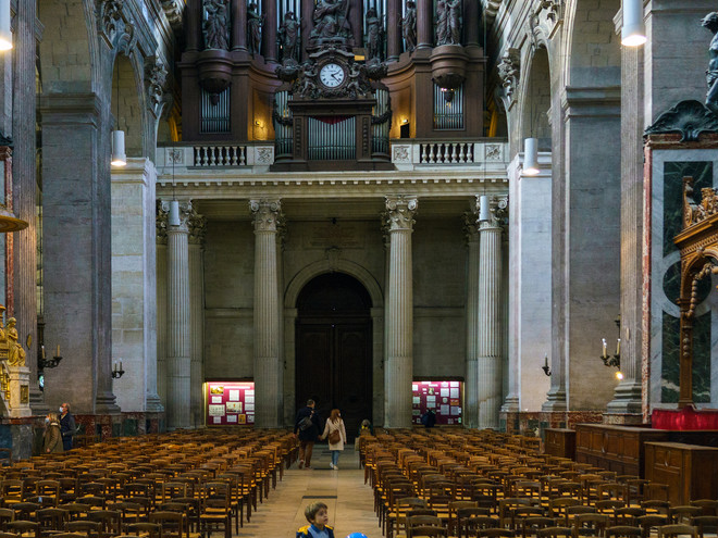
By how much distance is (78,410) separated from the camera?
100ft

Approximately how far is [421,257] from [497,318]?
266 inches

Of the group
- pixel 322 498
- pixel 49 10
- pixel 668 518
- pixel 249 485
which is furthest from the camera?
pixel 49 10

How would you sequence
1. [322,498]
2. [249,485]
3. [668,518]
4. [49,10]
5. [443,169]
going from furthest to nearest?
[443,169]
[49,10]
[322,498]
[249,485]
[668,518]

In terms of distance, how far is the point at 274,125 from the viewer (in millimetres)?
46595

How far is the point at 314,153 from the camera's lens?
1760 inches

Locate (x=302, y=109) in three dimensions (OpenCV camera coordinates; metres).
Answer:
(-1.89, -5.40, 44.72)

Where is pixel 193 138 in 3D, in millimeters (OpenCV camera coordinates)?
(-5744, -4518, 45795)

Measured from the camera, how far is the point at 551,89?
36.4m

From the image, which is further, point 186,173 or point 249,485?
point 186,173

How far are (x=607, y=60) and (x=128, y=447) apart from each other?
1380 cm

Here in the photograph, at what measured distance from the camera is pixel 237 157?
4491 centimetres

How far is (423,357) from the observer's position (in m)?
50.2

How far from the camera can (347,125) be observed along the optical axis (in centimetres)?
4483

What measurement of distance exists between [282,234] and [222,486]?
32.1 metres

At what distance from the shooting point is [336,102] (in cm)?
4463

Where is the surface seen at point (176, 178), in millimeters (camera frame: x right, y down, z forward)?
(-6057, -3000, 44013)

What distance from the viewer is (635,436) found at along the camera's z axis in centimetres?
1895

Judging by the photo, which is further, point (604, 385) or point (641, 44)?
point (604, 385)

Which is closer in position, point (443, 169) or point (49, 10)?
point (49, 10)

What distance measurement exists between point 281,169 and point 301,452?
1168cm

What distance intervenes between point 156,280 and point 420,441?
48.3 ft

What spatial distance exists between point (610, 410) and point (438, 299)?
2449 centimetres
